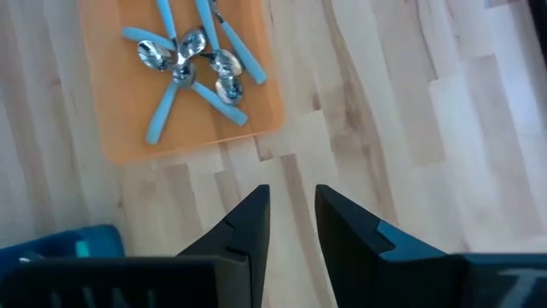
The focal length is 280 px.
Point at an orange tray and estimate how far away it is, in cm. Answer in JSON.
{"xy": [128, 85], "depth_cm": 34.6}
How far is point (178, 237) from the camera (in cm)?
34.0
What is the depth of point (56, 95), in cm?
34.8
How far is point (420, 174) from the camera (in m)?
0.34
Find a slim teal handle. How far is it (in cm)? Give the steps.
Location: (257, 73)
Opposite edges: (223, 22), (263, 82)
Span in the image = sqrt((263 - 223)^2 + (82 - 22)^2) = 72 px
Actual span ≈ 9.0 cm
Distance from the camera = focal length * actual span / span in the image = 280 * 9.0 / 72 = 35.0 cm
